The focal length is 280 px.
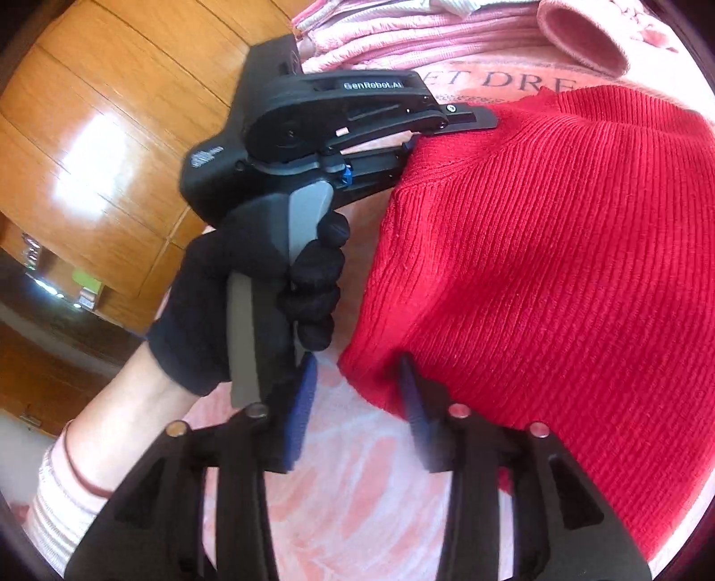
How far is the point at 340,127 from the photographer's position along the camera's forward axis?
0.106 meters

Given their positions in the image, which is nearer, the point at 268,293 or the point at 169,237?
the point at 268,293

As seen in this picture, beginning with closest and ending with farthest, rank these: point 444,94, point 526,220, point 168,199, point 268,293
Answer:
point 526,220 < point 268,293 < point 444,94 < point 168,199

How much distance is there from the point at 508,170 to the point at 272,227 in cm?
11.6

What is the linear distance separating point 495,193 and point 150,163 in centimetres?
154.5

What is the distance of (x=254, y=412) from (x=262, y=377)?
0.041 meters

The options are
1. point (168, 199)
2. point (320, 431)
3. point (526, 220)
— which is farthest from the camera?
point (168, 199)

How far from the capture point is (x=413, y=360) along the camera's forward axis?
0.112 m

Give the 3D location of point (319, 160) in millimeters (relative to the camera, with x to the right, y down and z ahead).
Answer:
(-19, -65, 122)

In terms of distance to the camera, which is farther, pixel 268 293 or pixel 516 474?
pixel 268 293

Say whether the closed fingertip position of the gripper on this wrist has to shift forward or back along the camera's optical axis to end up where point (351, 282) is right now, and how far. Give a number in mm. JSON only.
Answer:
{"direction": "forward", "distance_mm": 60}

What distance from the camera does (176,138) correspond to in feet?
3.349

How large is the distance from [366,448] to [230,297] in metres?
0.106

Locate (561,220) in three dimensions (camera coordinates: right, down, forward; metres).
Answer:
(0.086, -0.031, 0.090)

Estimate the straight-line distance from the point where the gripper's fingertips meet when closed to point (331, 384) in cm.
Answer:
4.2

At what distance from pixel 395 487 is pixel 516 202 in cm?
15.0

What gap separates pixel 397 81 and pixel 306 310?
11.3 centimetres

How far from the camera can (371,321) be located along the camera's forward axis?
4.52 inches

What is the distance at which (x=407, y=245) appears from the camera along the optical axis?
4.64 inches

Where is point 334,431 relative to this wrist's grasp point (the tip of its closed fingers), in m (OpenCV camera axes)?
(-0.016, 0.045, 0.017)

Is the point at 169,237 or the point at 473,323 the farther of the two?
the point at 169,237

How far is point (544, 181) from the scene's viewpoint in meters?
0.096

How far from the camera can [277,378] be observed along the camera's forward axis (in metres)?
0.118

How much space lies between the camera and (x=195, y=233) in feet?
4.245

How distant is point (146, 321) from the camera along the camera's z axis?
122.0 cm

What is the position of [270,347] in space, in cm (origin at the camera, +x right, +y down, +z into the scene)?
(-4.0, 2.5, 11.9)

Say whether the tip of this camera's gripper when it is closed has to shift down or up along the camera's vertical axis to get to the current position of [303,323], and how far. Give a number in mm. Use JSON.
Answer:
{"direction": "up", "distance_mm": 23}
